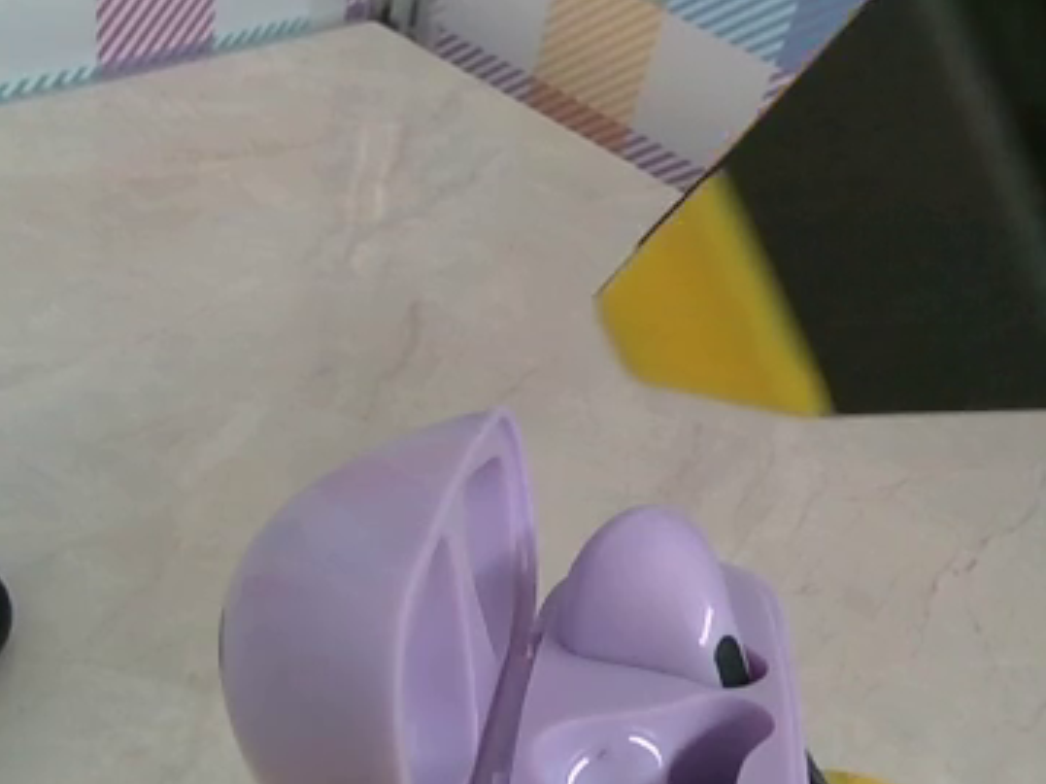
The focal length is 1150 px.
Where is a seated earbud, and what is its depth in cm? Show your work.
Position in the image: (645, 601)
Opposite edges: (572, 570), (730, 607)
Apparent span = √((730 − 572)² + (607 − 570)²) = 162 px
Actual span ≈ 1.2 cm
Depth = focal length × actual span ÷ apparent span = 1150 × 1.2 ÷ 162 = 8.5 cm
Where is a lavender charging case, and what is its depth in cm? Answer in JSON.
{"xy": [517, 767], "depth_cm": 7.2}
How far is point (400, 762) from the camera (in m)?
0.061
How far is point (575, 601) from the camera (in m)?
0.087
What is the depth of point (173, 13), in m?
0.701
